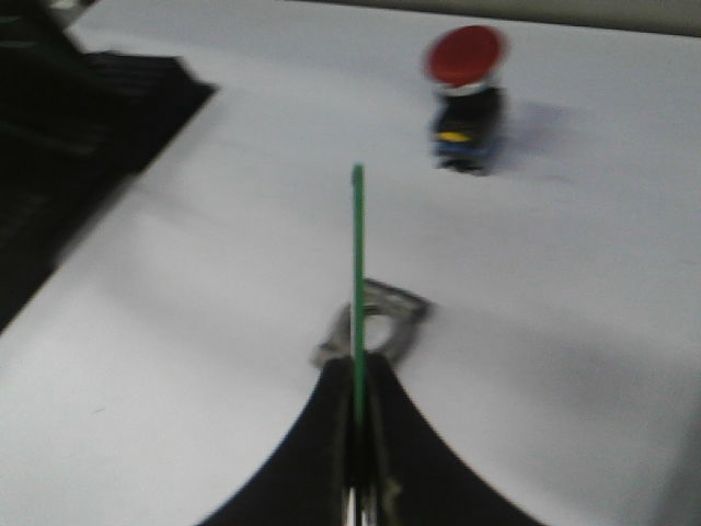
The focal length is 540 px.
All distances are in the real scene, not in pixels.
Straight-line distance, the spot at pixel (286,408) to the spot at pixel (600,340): 15.6 cm.
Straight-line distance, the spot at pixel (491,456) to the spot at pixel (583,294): 9.1 cm.
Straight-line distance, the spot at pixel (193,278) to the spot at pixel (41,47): 19.2 cm.
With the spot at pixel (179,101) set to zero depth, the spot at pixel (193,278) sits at -8.4 cm.
